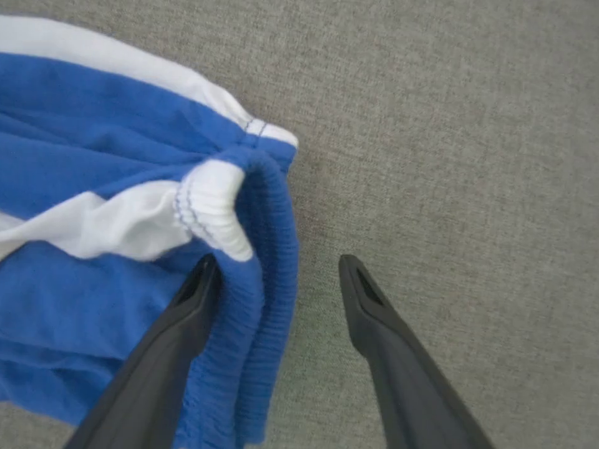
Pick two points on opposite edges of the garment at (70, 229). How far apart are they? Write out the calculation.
True size ≈ 13.2 cm
Endpoints: (31, 409), (113, 40)
Size in pixels = √((113 − 31)² + (409 − 40)²) = 378 px
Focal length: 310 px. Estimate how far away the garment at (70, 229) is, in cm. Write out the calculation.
Distance from the camera = focal length × true size ÷ size in pixels = 310 × 13.2 ÷ 378 = 10.8 cm
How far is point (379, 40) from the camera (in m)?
0.132
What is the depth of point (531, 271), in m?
0.139
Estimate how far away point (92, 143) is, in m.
0.105
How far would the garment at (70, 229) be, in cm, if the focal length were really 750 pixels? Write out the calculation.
Distance from the camera = focal length × true size ÷ size in pixels = 750 × 13.2 ÷ 378 = 26.2 cm
